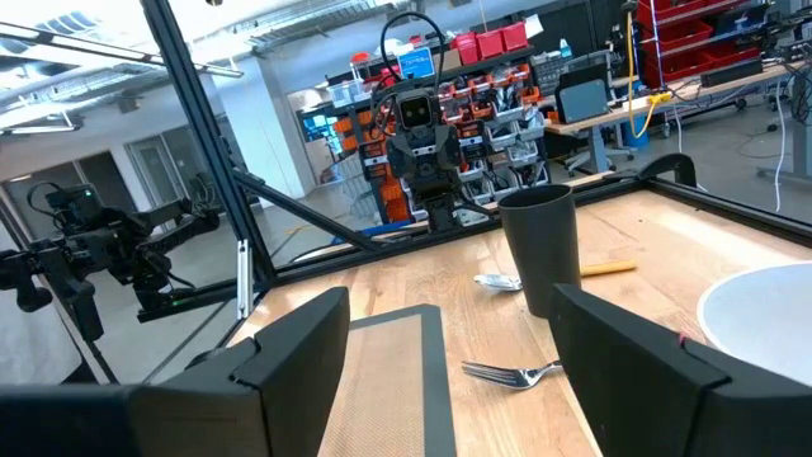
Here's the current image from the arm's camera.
If the two vertical halves of the frame changed places, would the black cup be found to the right of the centre line?
1: no
2: yes
1
Are both of these false from the camera's view: 'the black cup is right of the gripper' and 'the gripper is left of the black cup'?
1: no
2: yes
1
